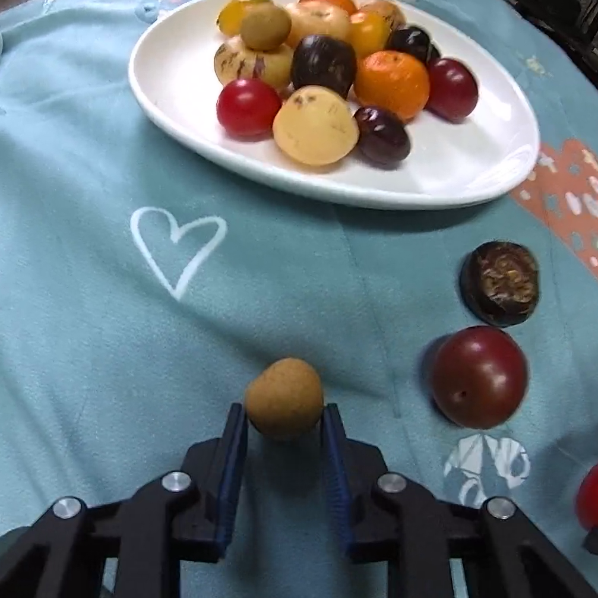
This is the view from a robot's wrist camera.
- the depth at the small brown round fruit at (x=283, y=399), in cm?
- 11.0 centimeters
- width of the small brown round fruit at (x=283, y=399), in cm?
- 2.7 centimeters
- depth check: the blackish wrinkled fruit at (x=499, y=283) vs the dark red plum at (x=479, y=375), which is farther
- the blackish wrinkled fruit
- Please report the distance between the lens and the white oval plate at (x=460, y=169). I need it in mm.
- 173 millimeters
